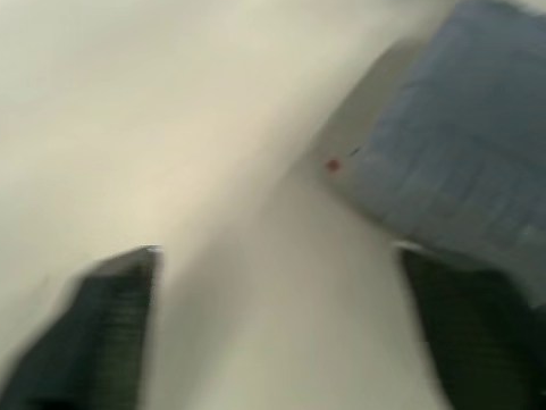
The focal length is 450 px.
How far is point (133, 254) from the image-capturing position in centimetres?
9.1

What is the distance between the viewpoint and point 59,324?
6.4 centimetres

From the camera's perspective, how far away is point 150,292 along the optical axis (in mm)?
92

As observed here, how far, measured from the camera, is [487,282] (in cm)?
7.9

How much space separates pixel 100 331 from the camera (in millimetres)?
63

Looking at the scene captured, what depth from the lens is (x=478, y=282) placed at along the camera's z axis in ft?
0.261

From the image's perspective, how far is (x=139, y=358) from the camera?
0.259 ft
